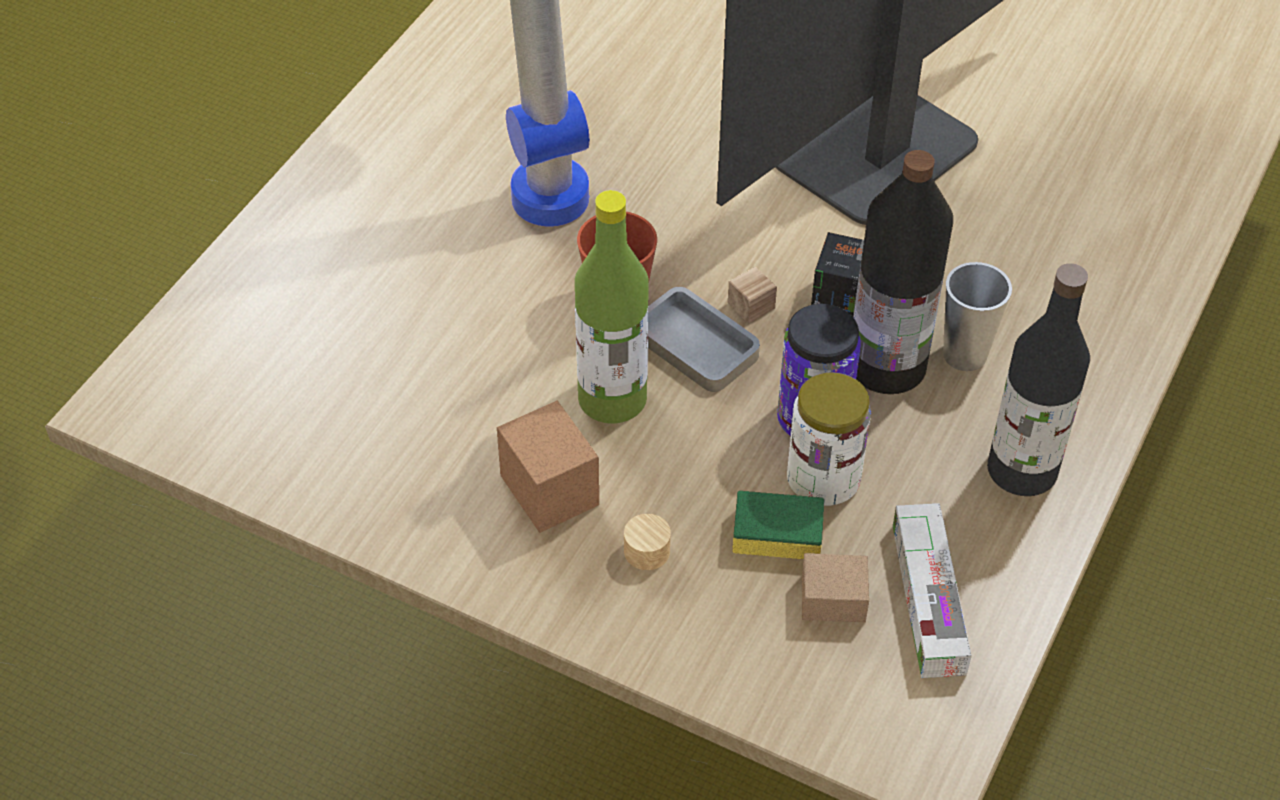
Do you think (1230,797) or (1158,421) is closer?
(1230,797)

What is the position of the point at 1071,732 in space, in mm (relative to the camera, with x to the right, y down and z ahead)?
(601, 463, 2738)

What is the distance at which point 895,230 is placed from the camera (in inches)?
78.03

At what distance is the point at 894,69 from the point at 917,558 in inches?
23.79

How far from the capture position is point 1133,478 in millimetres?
3021

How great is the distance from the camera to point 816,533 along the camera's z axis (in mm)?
2003

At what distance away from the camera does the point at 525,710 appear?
275.6 centimetres

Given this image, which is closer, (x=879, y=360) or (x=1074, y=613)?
(x=879, y=360)

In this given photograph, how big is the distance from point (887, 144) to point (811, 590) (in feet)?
2.126

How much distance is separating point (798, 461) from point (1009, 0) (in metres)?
0.880

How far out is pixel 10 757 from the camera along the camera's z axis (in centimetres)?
270.5

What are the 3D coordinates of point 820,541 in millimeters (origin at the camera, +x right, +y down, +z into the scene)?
(183, 144, 1997)

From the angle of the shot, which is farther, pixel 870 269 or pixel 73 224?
pixel 73 224

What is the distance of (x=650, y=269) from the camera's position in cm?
218.9

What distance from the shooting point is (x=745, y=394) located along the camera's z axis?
2162mm

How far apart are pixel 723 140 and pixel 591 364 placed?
28.4 centimetres

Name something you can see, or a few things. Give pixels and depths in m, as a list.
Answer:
- box [548, 466]: 1.992 m
- bottle [1042, 392]: 1.946 m

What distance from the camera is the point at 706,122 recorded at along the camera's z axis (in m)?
2.441
